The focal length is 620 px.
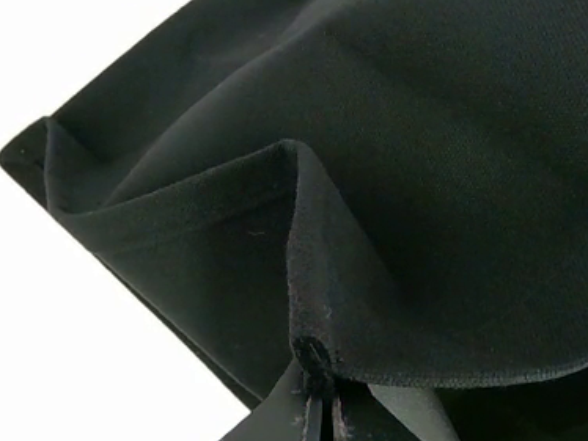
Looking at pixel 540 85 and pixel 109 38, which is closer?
pixel 540 85

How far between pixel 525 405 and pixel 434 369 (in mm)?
210

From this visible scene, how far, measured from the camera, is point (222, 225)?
0.187 meters

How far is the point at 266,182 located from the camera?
0.178m

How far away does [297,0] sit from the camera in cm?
32.9

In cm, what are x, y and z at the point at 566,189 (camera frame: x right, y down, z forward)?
(6.9, -0.8, 15.3)

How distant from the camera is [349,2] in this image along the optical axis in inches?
8.10

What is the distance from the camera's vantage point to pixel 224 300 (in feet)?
0.634

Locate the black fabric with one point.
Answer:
(518, 142)

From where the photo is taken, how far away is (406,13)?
190 millimetres

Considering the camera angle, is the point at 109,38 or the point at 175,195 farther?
the point at 109,38

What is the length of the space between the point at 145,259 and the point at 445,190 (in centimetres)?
9.7

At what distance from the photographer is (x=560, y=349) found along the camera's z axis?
125mm

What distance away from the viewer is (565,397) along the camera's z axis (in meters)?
0.296

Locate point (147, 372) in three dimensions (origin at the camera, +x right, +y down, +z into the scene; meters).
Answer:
(-0.082, 0.085, 0.339)

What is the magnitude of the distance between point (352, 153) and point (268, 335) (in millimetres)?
61

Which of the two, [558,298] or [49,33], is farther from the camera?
[49,33]

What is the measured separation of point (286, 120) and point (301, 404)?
11.4 centimetres
